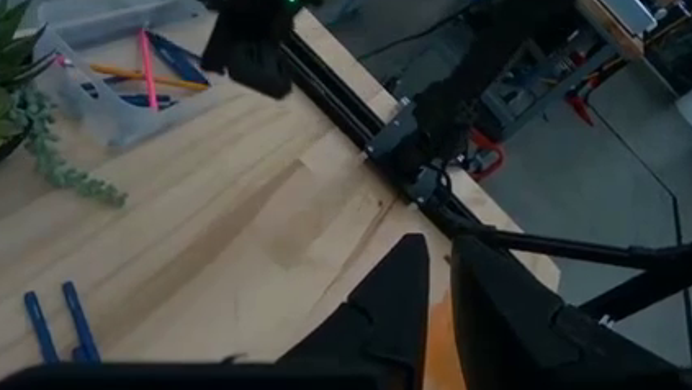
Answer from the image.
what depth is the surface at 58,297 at Roughly 460 millimeters.
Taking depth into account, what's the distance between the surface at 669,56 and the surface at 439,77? Roughly 3948 millimeters.
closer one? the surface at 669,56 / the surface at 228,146 The surface at 228,146.
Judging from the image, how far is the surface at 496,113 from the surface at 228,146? Roughly 2023 millimeters.
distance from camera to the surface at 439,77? Roughly 3079 millimeters.
